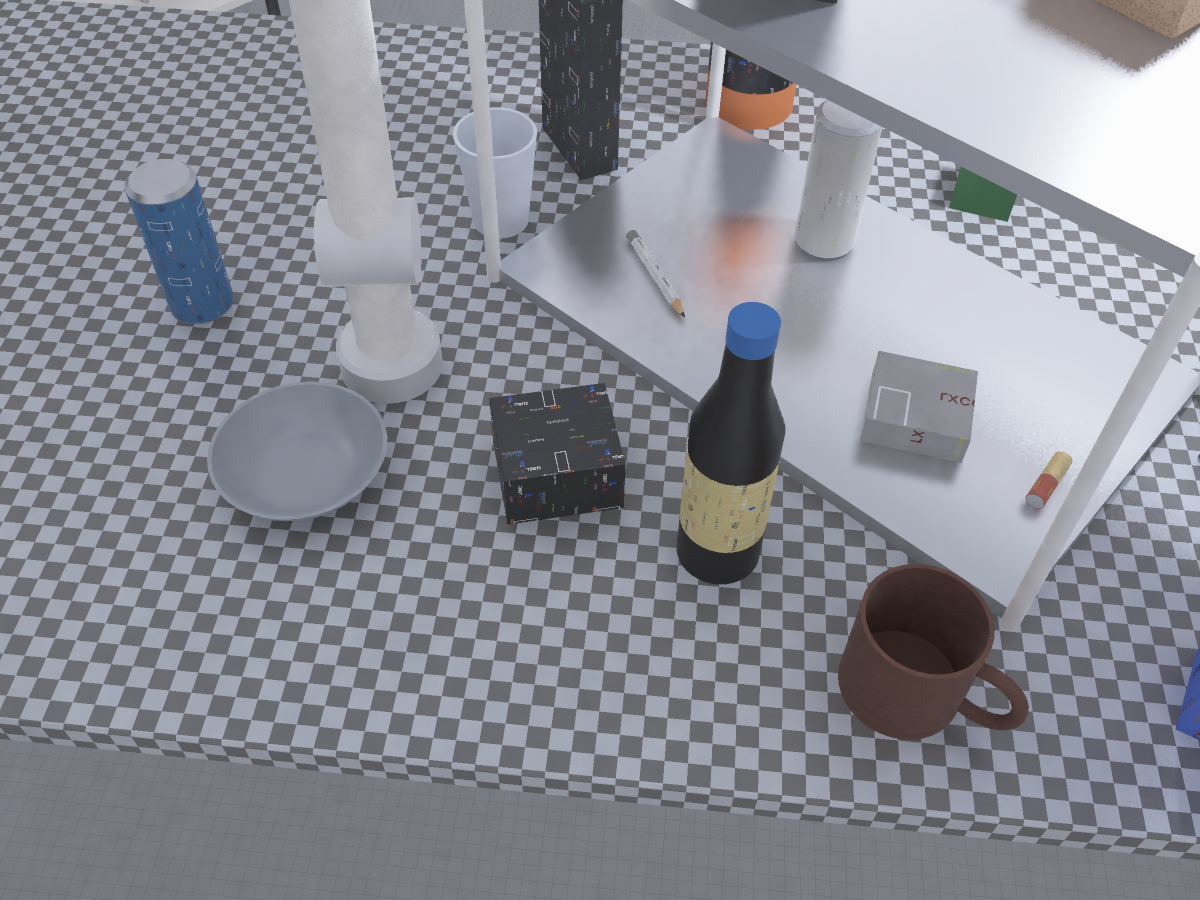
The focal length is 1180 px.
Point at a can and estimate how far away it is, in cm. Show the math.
Pixel: (180, 240)
Opposite edges: (153, 160), (207, 322)
Apparent span = sqrt((207 - 153)**2 + (322 - 160)**2) = 171 px
True span ~ 13.8 cm
Depth = focal length * true span / apparent span = 1180 * 13.8 / 171 = 95.2 cm
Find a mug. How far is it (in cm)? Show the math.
Pixel: (924, 640)
Opposite edges: (920, 564), (937, 732)
Apparent span = sqrt((937 - 920)**2 + (732 - 564)**2) = 169 px
True span ~ 10.7 cm
Depth = focal length * true span / apparent span = 1180 * 10.7 / 169 = 74.7 cm
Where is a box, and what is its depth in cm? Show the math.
Pixel: (920, 406)
Opposite edges: (868, 396), (972, 417)
Apparent span = sqrt((972 - 868)**2 + (417 - 396)**2) = 106 px
True span ~ 7.7 cm
Depth = focal length * true span / apparent span = 1180 * 7.7 / 106 = 85.7 cm
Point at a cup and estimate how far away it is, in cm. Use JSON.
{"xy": [507, 168], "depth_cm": 99.0}
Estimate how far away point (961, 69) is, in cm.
65.3
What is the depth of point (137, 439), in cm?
90.8
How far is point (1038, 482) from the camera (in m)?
0.86
